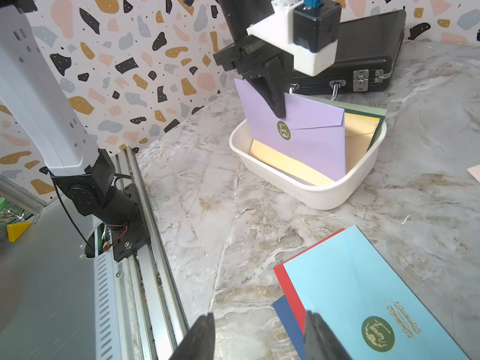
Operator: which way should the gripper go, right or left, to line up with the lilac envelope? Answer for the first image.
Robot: right
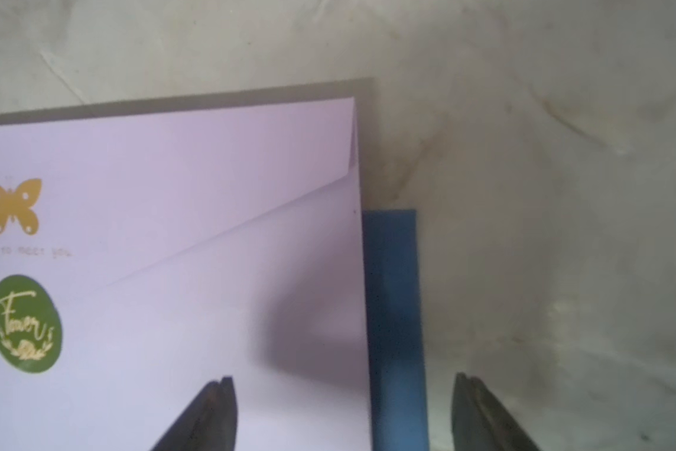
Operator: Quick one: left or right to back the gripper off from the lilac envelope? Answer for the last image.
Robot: right
